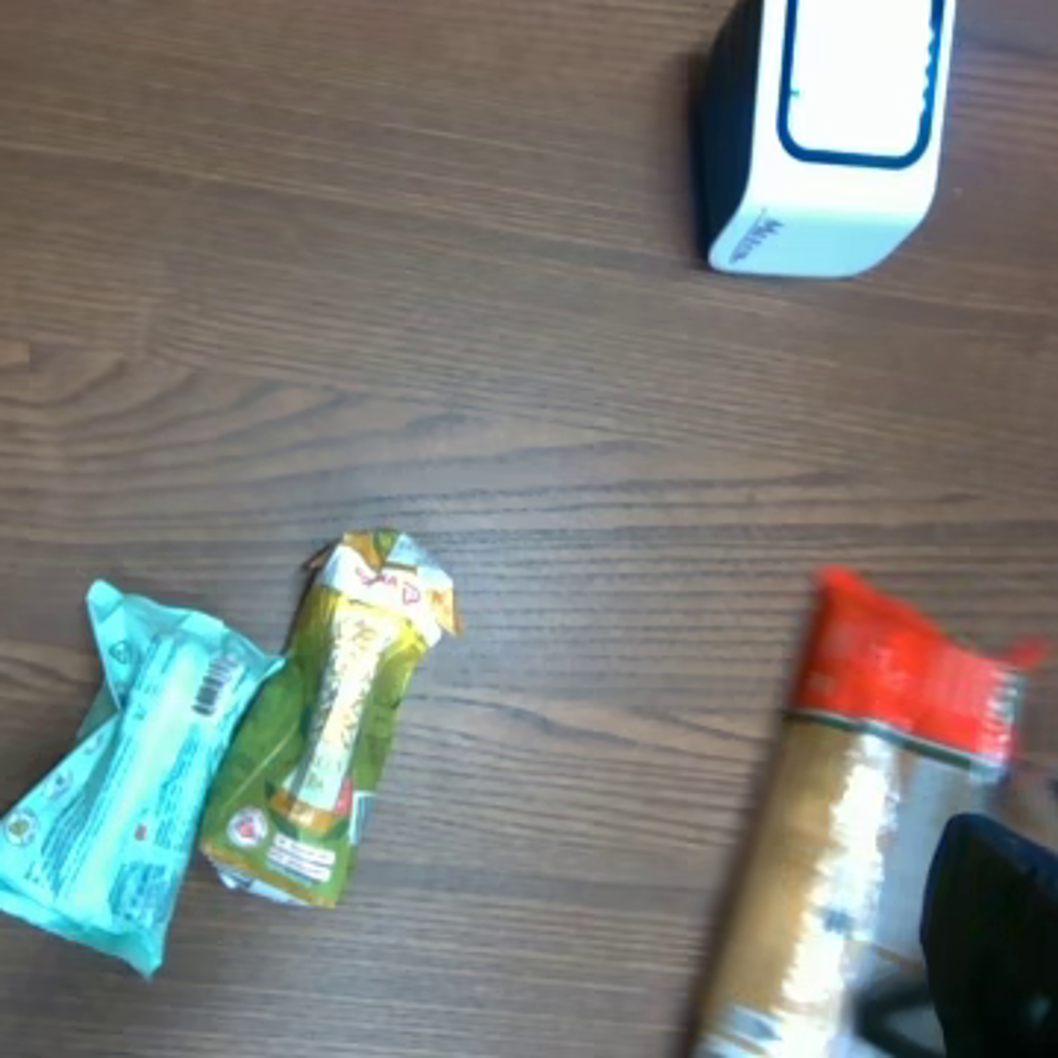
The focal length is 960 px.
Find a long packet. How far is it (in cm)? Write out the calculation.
Location: (298, 780)
Endpoints: (253, 893), (410, 541)
Size in pixels = sqrt((410 - 253)^2 + (893 - 541)^2) = 385 px
True size ≈ 14.4 cm
Distance from the camera = focal length * true size / size in pixels = 960 * 14.4 / 385 = 35.9 cm
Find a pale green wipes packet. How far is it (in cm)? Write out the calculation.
Location: (83, 862)
Endpoints: (48, 929), (180, 608)
Size in pixels = sqrt((180 - 48)^2 + (929 - 608)^2) = 347 px
True size ≈ 12.2 cm
Distance from the camera = focal length * true size / size in pixels = 960 * 12.2 / 347 = 33.8 cm
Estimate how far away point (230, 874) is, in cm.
35.1
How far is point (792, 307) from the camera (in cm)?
46.4
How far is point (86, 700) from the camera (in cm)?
37.8
